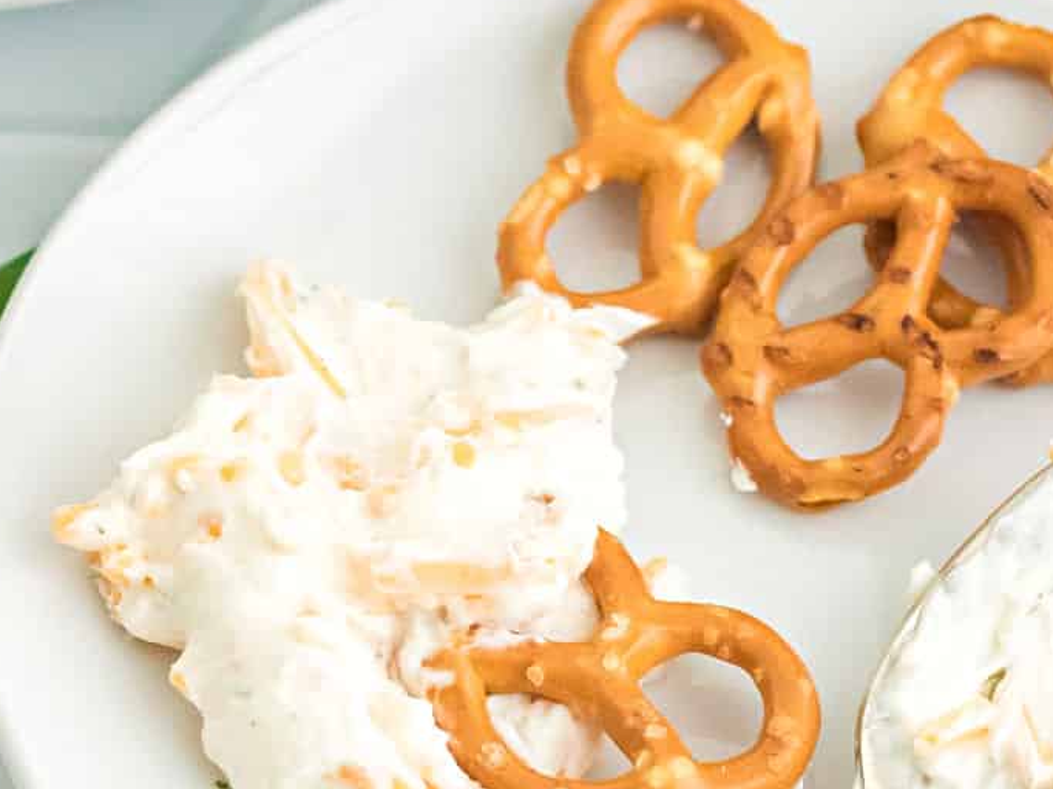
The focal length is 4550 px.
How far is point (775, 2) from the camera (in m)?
0.456
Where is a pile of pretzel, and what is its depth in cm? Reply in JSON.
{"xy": [868, 199], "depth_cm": 43.3}
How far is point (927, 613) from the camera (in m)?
0.403
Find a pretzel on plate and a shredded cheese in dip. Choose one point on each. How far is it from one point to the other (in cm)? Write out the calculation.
Pretzel on plate: at (632, 714), depth: about 39.4 cm
Shredded cheese in dip: at (374, 558), depth: about 39.8 cm
Gap in the image plane: about 2.6 cm
Depth gap = 39.8 - 39.4 = 0.4 cm
Total distance = sqrt(gap in the image plane^2 + depth gap^2) = sqrt(2.6^2 + 0.4^2) = 2.6 cm
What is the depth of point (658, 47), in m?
0.456
